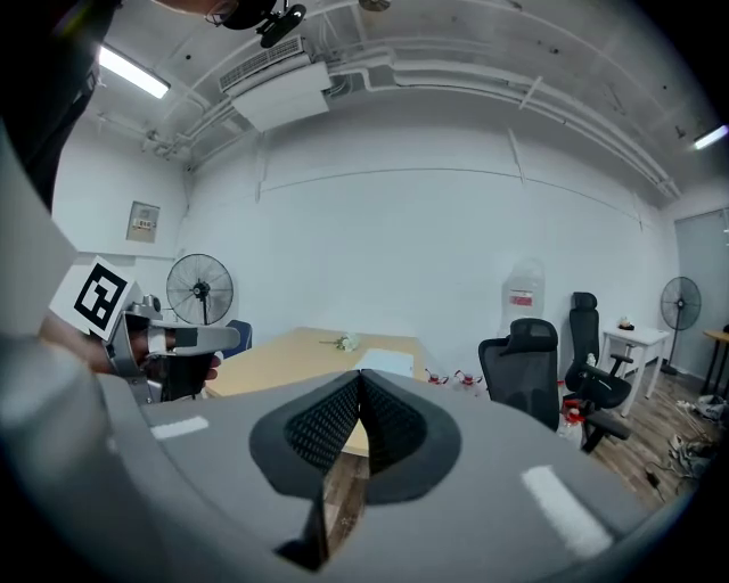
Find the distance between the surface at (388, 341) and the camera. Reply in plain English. Relative to the camera, the surface at (388, 341) sits at a depth of 132.8 cm.
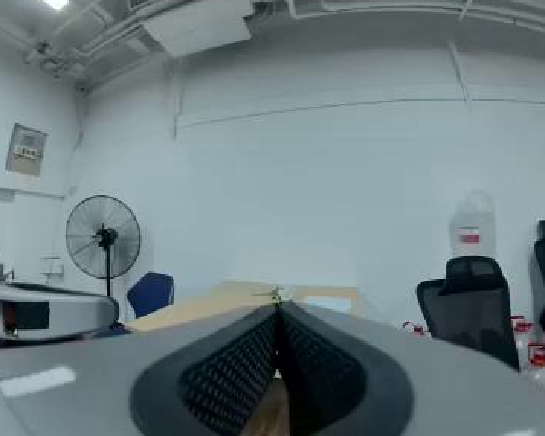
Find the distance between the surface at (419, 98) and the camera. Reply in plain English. Relative to the camera, the surface at (419, 98) sits at a depth of 169.7 cm.
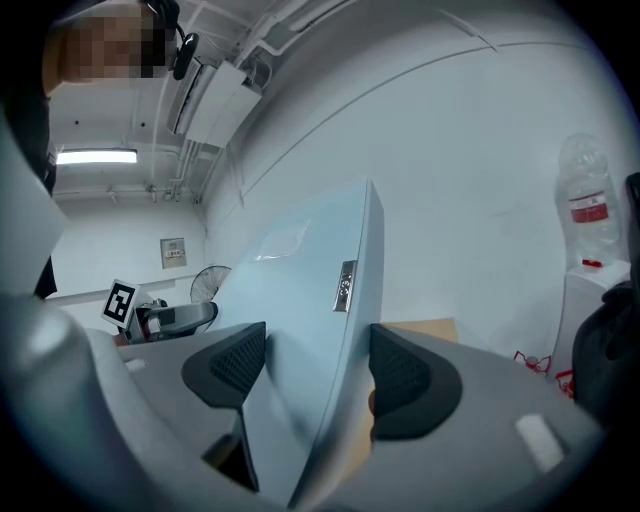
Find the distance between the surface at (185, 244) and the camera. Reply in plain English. Relative to the camera, the surface at (185, 244) sits at a depth of 278.2 cm.
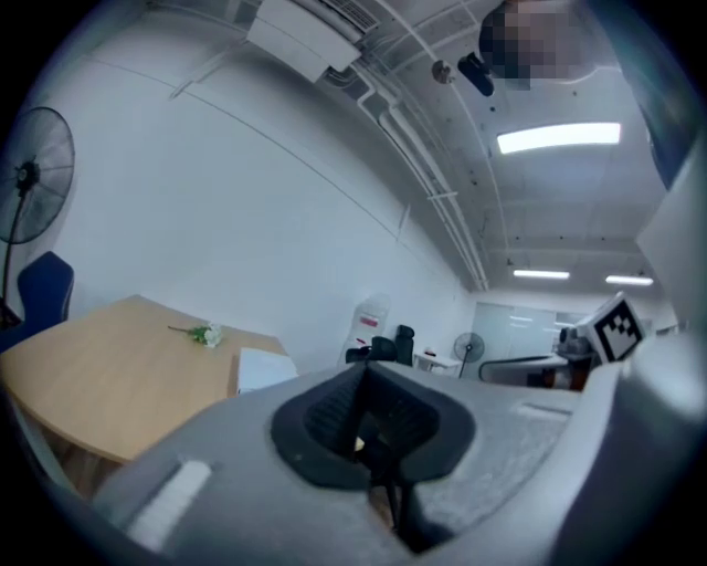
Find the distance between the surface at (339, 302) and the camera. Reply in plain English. Relative to the camera, the surface at (339, 302) sits at a depth of 170.8 cm.
